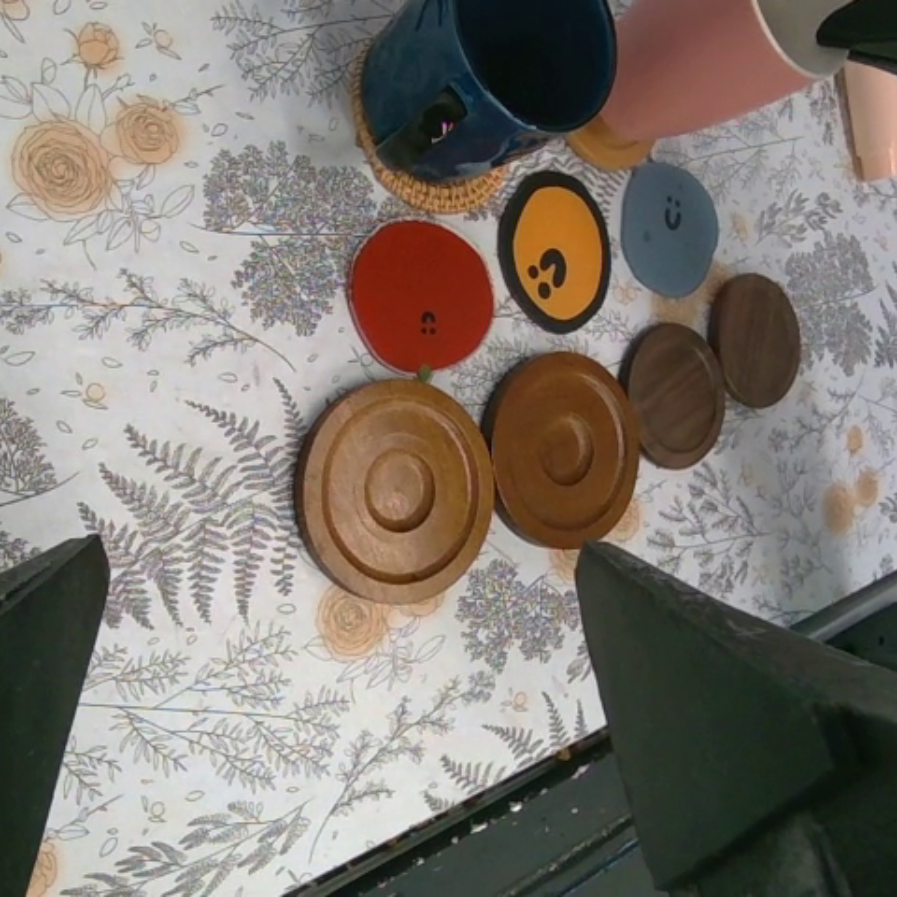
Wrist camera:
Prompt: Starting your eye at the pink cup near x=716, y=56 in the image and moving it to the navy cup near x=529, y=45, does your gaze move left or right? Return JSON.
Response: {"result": "left"}

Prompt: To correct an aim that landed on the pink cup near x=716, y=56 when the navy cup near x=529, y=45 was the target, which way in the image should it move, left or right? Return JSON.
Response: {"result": "left"}

